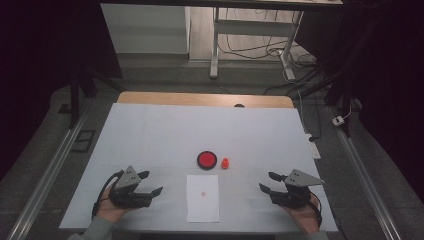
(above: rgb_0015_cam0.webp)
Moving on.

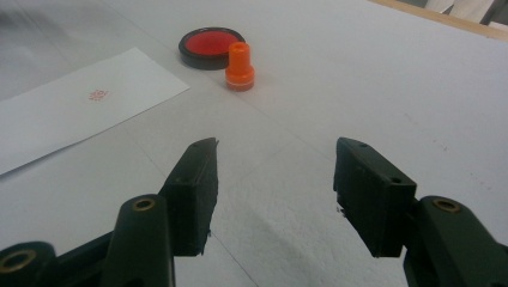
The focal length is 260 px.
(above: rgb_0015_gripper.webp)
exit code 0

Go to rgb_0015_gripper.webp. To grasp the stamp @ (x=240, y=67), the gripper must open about 0.023 meters.
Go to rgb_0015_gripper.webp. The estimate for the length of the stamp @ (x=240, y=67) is 0.041 meters.
